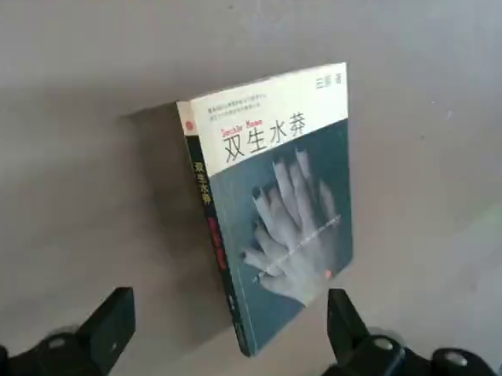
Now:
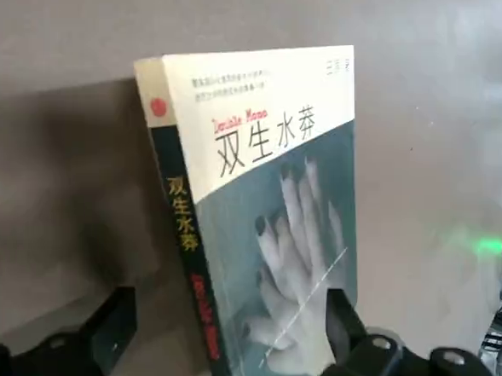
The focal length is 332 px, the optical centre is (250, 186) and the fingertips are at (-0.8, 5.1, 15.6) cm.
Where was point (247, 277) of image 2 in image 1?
[245, 223]
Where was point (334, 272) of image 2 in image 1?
[325, 232]
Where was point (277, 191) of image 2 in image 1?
[270, 171]
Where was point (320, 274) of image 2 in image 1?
[311, 232]
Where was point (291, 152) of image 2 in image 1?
[283, 145]
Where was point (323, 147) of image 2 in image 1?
[314, 141]
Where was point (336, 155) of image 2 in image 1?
[328, 146]
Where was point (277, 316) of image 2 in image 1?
[269, 252]
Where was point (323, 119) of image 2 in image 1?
[315, 121]
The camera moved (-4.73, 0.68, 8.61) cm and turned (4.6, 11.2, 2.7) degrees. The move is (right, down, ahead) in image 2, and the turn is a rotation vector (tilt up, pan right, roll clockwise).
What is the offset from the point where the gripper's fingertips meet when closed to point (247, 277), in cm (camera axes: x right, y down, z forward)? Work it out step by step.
Same point in image 1: (245, 223)
Lens distortion: small
Without the rotation = (245, 223) rotated by (-4.6, -11.2, -2.7) degrees = (181, 253)
Parallax in x = 181 - 247 = -66 px
Pixels from centre = 181 - 250 = -69 px
Depth = (focal length × move right - pixels from centre × move ahead) / parallax = (332 × (-4.73) - (-69) × 8.61) / (-66) = (-1570.36 - (-594.09)) / (-66) = -976.27 / (-66) = 14.8 cm
Right of the camera = (x - centre x) × depth / focal length = (247 - 250) × 14.8 / 332 = -0.1 cm
Down from the camera = (y - centre y) × depth / focal length = (277 - 186) × 14.8 / 332 = 4.1 cm
Offset = (right, down, depth) - fingertips = (-0.1, 4.1, 14.8) - (-0.8, 5.1, 15.6) = (0.7, -1.0, -0.8) cm
Would closing now pinch that exact spot? maybe
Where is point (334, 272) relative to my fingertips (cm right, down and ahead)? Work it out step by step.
Same point in image 1: (325, 232)
Lens distortion: small
Without the rotation = (325, 232) rotated by (-4.6, -11.2, -2.7) degrees = (262, 256)
Parallax in x = 262 - 334 = -72 px
Pixels from centre = 262 - 250 = 12 px
Depth = (focal length × move right - pixels from centre × move ahead) / parallax = (332 × (-4.73) - 12 × 8.61) / (-72) = (-1570.36 - 103.32) / (-72) = -1673.68 / (-72) = 23.2 cm
Right of the camera = (x - centre x) × depth / focal length = (334 - 250) × 23.2 / 332 = 5.9 cm
Down from the camera = (y - centre y) × depth / focal length = (272 - 186) × 23.2 / 332 = 6.0 cm
Offset = (right, down, depth) - fingertips = (5.9, 6.0, 23.2) - (-0.8, 5.1, 15.6) = (6.7, 0.9, 7.6) cm
Would closing now pinch that exact spot? no
